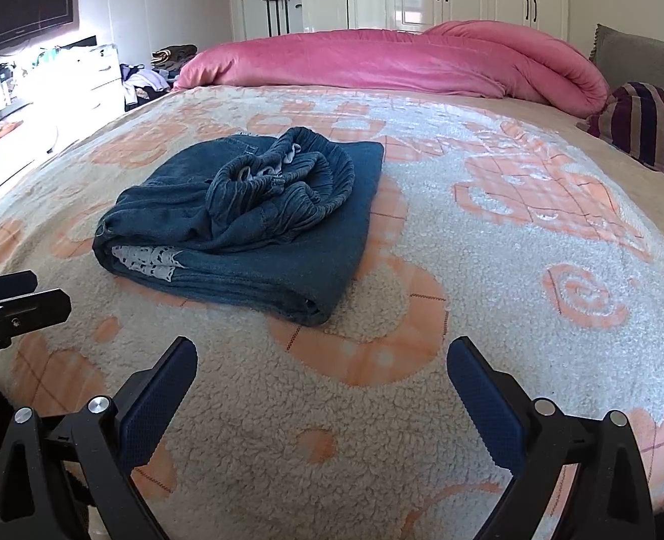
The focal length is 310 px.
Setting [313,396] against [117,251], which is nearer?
[313,396]

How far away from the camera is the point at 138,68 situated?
1.333 metres

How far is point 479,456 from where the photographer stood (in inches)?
4.04

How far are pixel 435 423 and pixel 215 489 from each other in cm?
9.7

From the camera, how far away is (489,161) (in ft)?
1.096

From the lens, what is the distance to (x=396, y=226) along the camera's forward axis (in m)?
0.227

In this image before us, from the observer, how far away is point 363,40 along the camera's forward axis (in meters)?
0.724

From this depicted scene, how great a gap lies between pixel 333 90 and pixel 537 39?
857 millimetres

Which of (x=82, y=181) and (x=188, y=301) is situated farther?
(x=82, y=181)

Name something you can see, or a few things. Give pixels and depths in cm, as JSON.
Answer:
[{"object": "rolled pink duvet", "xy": [395, 61], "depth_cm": 69.5}]

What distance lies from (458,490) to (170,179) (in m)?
0.256

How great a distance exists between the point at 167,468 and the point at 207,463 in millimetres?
20

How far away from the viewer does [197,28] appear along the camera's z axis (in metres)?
2.034

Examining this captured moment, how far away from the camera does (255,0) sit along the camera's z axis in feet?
7.566

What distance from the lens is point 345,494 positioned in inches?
3.83

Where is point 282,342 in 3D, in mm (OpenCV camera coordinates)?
(-25, 37, 151)

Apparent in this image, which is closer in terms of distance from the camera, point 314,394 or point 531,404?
point 531,404

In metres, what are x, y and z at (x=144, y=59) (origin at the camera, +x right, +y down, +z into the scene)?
(-1.403, -1.576, 1.590)
